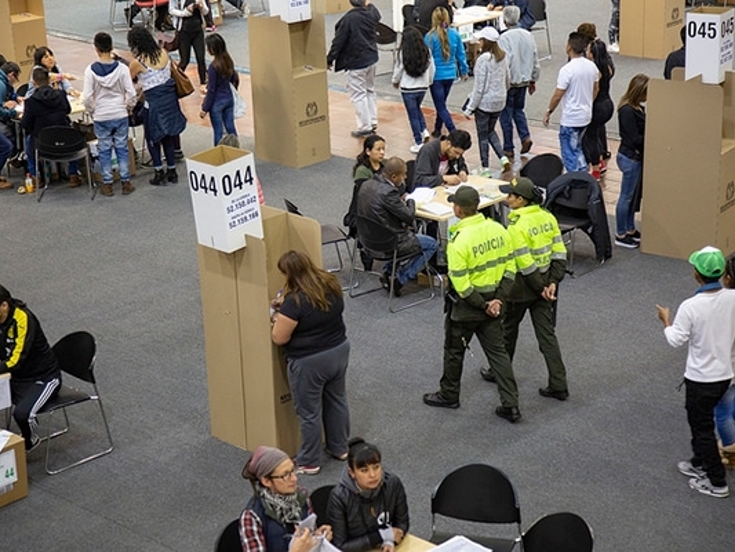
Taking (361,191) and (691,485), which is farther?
(361,191)

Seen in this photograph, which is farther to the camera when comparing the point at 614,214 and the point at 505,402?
the point at 614,214

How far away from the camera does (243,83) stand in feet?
53.1

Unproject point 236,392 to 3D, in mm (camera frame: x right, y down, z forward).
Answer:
(-785, 698, 7414)

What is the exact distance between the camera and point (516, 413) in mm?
7652

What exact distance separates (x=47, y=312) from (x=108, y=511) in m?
3.06

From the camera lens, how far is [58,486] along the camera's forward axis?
7.23m

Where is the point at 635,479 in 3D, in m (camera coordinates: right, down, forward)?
(1.51, 1.15, 6.98)

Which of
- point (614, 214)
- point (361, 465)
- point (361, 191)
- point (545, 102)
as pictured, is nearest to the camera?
point (361, 465)

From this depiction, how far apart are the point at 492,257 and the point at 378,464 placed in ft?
7.35

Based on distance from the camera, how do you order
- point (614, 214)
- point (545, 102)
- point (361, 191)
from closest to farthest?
point (361, 191), point (614, 214), point (545, 102)

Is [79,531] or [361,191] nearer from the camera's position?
[79,531]

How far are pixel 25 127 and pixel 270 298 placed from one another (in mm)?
5983

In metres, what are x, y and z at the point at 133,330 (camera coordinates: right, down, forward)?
(-1.75, 0.41, 9.24)

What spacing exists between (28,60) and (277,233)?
29.9 feet

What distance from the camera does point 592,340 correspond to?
873 cm

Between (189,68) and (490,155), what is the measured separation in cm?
584

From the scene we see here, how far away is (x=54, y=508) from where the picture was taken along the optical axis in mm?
7001

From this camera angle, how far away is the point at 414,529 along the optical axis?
21.6ft

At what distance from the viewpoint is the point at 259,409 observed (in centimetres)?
730

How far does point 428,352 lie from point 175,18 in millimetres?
9204

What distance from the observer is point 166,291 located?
9.92m

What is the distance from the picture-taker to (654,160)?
10.0 m
